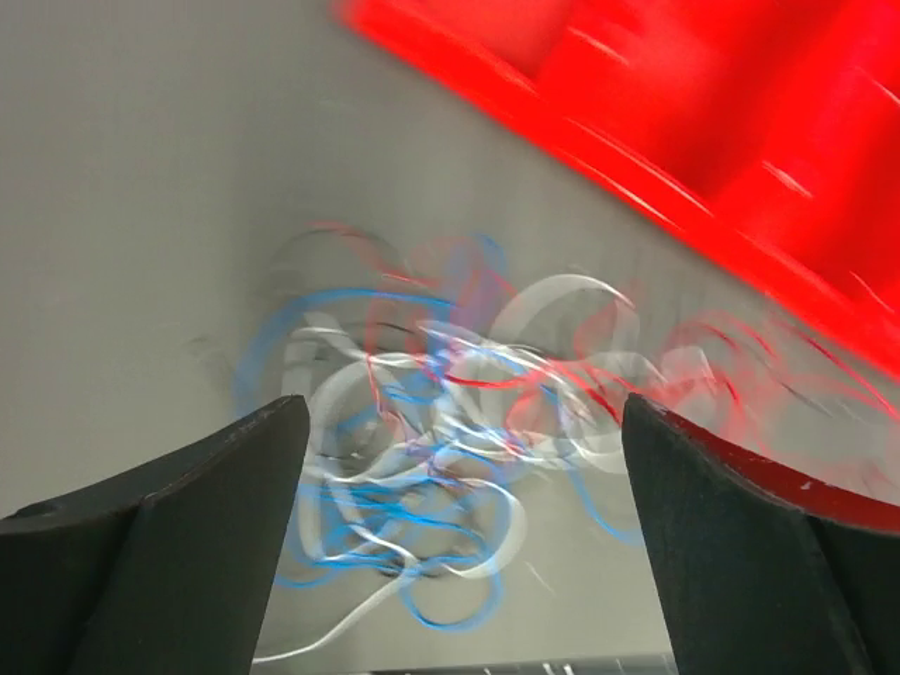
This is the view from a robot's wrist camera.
<question>am i left of the red tray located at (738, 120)
(yes/no)</question>
<answer>yes</answer>
<question>From the fingertips, how far forward (along the gripper axis) is the red tray? A rough figure will do. Say it as you would aloud.</question>
<answer>twenty-five centimetres</answer>
